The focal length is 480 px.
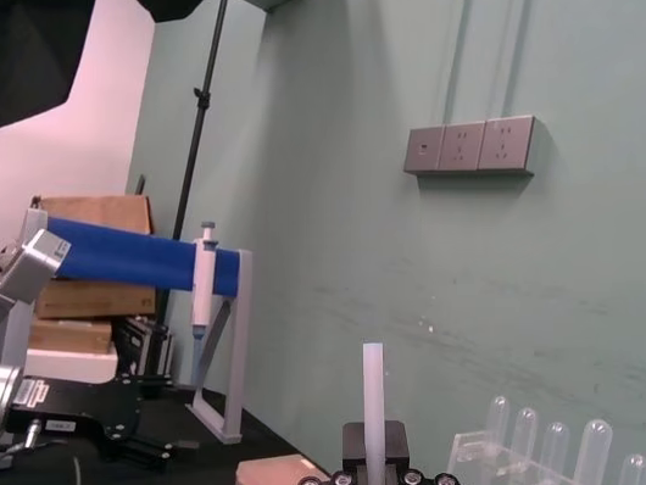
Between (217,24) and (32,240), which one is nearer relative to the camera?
(32,240)

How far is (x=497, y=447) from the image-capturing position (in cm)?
32.1

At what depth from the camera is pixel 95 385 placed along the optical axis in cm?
42.8

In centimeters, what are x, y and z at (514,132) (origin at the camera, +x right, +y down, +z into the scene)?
(30.7, -17.7, 76.2)

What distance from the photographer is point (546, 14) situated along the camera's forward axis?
79.2 cm

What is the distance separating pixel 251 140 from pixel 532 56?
3.000ft

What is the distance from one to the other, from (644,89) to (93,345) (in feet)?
5.58

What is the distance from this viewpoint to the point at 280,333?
124.3 centimetres

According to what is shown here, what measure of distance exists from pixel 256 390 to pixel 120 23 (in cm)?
200.2

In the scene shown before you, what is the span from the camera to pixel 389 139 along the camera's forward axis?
3.407 ft

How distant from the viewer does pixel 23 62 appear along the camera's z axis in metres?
1.16

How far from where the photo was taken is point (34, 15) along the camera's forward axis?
1.18 meters

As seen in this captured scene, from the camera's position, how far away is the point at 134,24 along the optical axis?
2.44 metres

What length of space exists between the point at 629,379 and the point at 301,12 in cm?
124.2

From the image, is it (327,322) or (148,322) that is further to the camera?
(148,322)

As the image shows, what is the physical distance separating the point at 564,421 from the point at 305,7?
1.24m

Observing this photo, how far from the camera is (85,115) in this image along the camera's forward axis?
7.735 ft

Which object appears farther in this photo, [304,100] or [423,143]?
[304,100]

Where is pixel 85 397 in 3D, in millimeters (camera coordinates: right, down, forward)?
(-203, 133, 411)

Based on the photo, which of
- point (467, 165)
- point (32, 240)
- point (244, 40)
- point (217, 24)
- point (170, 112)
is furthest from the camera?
point (170, 112)

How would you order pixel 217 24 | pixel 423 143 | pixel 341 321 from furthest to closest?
pixel 217 24 → pixel 341 321 → pixel 423 143

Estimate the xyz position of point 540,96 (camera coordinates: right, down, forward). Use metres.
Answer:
(0.355, -0.238, 0.777)

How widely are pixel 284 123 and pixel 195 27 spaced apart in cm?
98.4
